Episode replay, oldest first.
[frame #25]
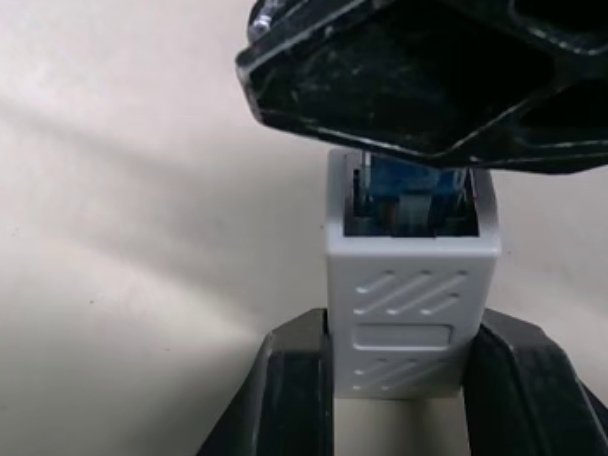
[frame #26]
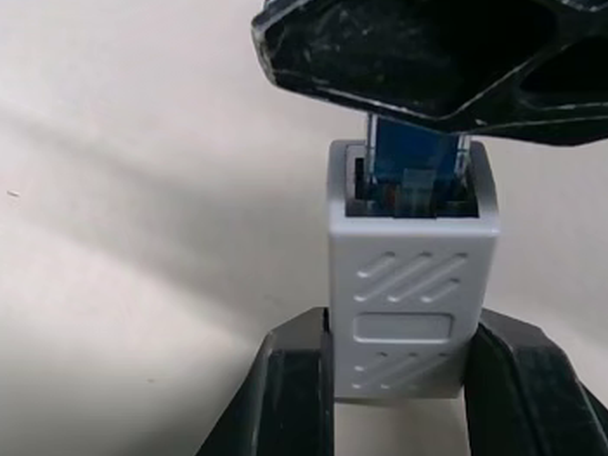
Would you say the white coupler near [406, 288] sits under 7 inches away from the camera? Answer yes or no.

yes

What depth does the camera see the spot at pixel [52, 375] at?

approximately 4.1 inches

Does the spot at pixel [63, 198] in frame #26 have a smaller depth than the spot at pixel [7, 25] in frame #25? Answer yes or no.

yes

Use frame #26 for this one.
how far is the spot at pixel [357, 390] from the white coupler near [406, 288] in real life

approximately 0.9 inches

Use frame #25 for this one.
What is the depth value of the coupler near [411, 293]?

approximately 3.2 inches

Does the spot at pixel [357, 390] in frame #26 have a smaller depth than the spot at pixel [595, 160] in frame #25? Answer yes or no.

no

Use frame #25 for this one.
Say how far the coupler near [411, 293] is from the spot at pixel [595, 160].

approximately 1.0 inches

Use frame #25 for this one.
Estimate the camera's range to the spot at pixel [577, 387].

approximately 2.8 inches

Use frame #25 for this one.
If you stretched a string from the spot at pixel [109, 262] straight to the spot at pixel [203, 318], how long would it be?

approximately 0.8 inches

